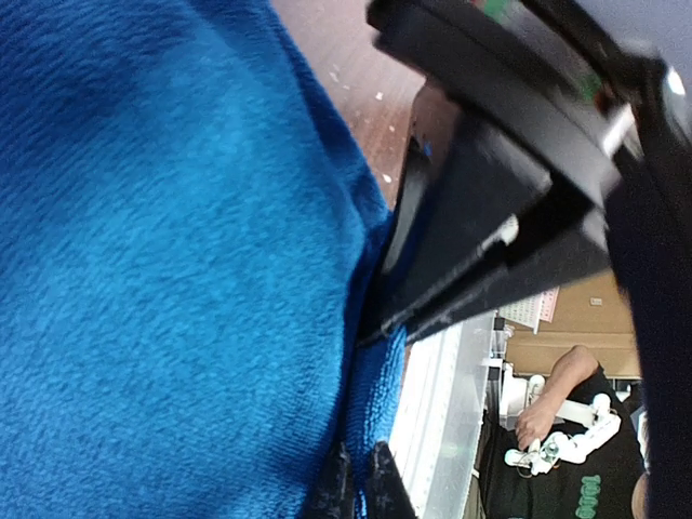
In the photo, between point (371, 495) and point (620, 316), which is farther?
point (620, 316)

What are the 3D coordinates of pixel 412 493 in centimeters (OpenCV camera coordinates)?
(4.0, 15.5, 21.9)

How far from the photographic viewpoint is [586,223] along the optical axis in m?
0.064

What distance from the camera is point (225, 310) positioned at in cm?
7.2

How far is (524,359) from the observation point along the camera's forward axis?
91.03 inches

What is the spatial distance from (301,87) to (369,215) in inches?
1.85

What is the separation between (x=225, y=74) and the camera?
0.069 meters

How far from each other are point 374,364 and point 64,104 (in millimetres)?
94

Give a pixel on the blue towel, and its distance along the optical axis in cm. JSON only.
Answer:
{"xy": [163, 271], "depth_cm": 5.9}

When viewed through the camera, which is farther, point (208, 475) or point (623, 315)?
point (623, 315)

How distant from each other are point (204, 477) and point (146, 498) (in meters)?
0.014

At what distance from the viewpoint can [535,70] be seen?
1.96 inches

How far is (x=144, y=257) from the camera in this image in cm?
5.6

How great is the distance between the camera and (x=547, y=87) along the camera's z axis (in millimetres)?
51

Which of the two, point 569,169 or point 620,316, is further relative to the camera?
point 620,316

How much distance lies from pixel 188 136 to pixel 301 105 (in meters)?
0.040

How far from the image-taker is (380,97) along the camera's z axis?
163 millimetres

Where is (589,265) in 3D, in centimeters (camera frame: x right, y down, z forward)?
(5.4, -0.1, 7.2)
